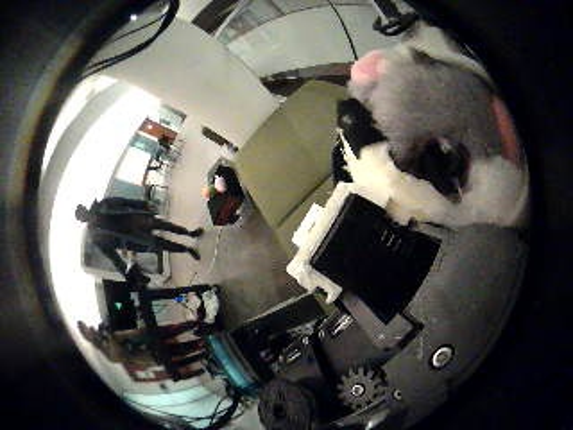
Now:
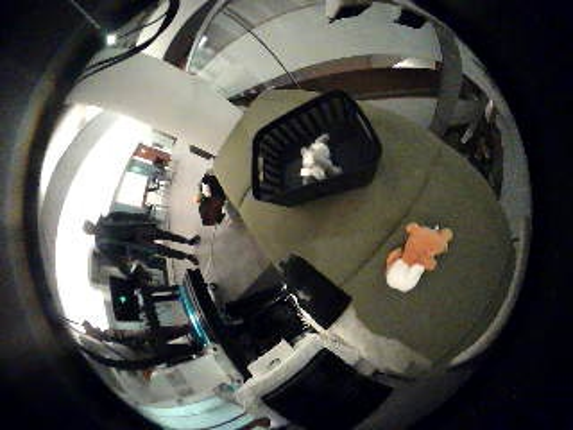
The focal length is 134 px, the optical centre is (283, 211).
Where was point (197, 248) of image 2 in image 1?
[199, 240]
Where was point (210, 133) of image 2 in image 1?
[234, 119]
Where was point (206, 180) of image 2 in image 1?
[221, 171]
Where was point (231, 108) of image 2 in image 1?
[263, 91]
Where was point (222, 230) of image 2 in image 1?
[233, 230]
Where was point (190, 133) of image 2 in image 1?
[210, 115]
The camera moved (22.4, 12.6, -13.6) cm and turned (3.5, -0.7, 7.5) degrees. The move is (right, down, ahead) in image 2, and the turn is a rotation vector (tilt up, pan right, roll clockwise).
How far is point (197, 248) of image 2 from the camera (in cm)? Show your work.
Same point in image 1: (199, 240)
Lens distortion: too large to triangulate
Depth by eye ≈ 181.3 cm
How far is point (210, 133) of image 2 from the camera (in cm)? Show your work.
Same point in image 1: (234, 119)
Lens distortion: too large to triangulate
Depth by eye ≈ 100.1 cm
